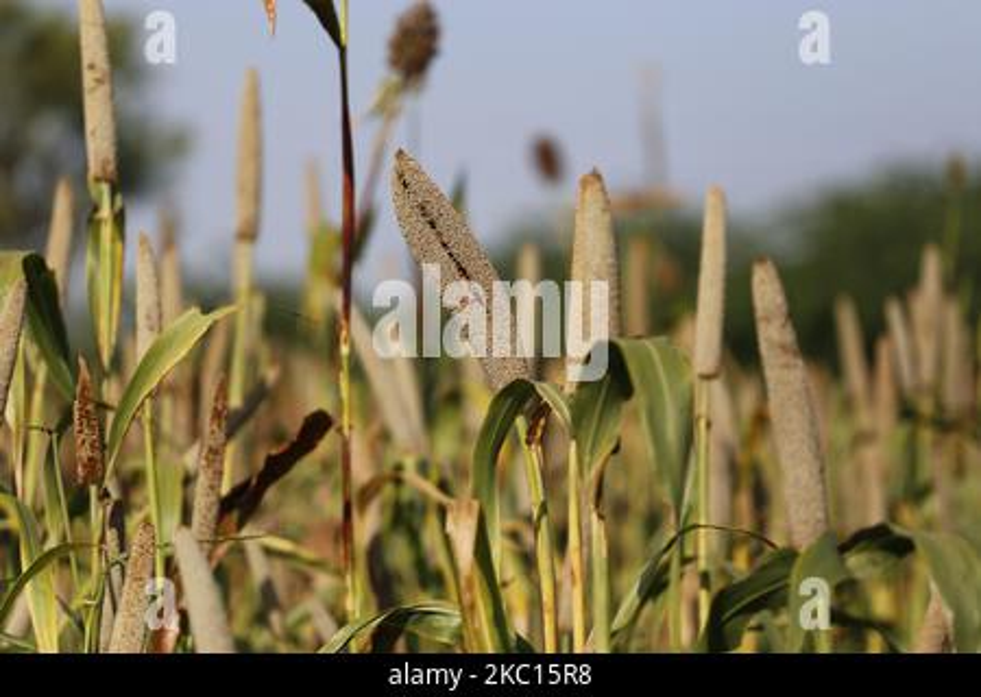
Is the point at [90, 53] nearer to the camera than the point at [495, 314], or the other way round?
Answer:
point at [495, 314]
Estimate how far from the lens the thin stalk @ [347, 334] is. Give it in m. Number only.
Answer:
2.23
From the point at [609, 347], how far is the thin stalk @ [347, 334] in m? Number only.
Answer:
0.21
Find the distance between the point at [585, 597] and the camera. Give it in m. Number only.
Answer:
2.23
